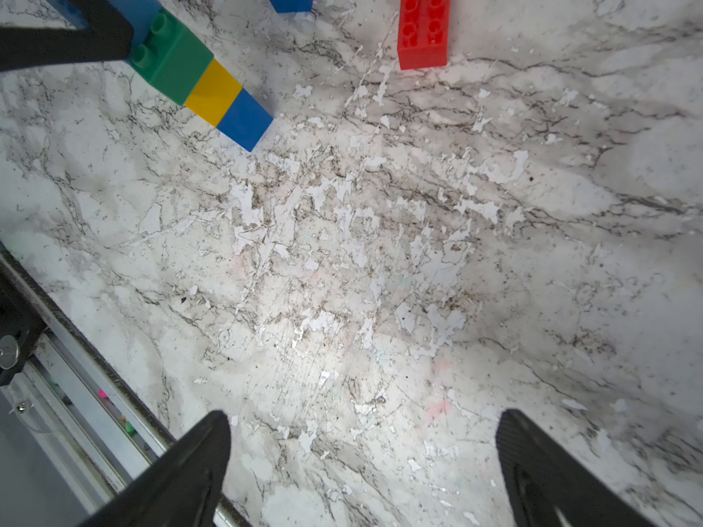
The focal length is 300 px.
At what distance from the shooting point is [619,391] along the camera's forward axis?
0.160 meters

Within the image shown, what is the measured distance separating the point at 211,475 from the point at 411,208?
0.546ft

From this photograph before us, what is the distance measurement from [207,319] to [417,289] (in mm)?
167

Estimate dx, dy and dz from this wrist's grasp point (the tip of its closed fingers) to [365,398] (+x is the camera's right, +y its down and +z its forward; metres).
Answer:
(0.008, 0.034, 0.103)

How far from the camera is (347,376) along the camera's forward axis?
203 millimetres

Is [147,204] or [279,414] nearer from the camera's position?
[279,414]

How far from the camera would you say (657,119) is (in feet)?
0.536

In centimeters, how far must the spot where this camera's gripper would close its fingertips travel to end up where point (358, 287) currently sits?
11.5

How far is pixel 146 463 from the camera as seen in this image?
242 mm

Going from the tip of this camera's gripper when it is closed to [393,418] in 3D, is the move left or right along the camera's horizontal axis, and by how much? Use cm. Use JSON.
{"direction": "right", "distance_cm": 2.6}

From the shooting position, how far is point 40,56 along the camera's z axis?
10.4cm

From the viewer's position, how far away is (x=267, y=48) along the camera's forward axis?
242 millimetres

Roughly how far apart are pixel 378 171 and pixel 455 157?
0.170 feet

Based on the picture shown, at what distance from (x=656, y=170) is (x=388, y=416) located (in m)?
0.206

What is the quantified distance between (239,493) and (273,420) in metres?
0.058

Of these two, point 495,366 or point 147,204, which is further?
point 147,204

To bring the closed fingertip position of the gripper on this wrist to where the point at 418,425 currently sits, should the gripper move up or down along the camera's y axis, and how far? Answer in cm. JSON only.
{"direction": "down", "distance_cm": 4.6}

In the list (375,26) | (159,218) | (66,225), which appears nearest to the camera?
(375,26)

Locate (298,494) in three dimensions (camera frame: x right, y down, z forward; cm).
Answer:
(-3.6, 15.0, 20.7)

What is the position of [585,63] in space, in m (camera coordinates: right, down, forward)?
(0.142, -0.113, 0.176)

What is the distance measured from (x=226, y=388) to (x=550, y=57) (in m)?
0.308

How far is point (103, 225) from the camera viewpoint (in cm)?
28.1

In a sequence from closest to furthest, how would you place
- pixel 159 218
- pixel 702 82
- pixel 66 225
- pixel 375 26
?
pixel 702 82
pixel 375 26
pixel 159 218
pixel 66 225

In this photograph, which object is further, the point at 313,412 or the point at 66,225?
the point at 66,225

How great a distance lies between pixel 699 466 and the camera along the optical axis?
0.148 metres

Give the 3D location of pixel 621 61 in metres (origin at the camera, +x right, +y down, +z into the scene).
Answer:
(0.159, -0.111, 0.171)

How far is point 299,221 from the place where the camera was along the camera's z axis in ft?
0.730
